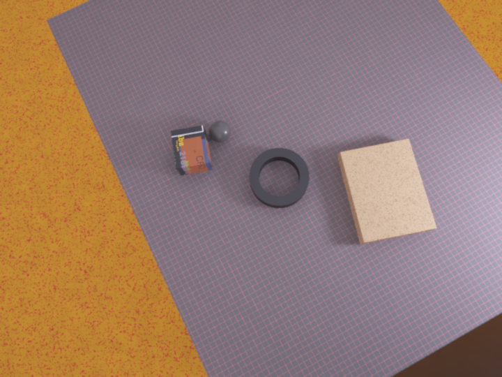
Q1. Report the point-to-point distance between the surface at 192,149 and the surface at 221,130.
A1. 63 millimeters

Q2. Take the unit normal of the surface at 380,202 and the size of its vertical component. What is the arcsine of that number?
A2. 90 degrees

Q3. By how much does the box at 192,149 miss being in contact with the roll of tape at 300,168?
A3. 74 millimeters

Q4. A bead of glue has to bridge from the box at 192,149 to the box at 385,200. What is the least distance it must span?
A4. 242 millimeters

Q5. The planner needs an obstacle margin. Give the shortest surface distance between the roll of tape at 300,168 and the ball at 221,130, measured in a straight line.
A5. 67 millimeters

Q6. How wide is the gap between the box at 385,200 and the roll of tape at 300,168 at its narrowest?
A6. 64 millimeters

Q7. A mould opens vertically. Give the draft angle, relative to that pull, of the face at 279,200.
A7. 90 degrees

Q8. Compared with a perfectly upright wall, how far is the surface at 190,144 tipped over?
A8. 90 degrees

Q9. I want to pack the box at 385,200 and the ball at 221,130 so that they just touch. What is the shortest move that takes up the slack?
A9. 208 millimeters

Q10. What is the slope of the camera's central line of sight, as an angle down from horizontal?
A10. 76 degrees

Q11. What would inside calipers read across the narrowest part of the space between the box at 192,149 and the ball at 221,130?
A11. 7 millimeters

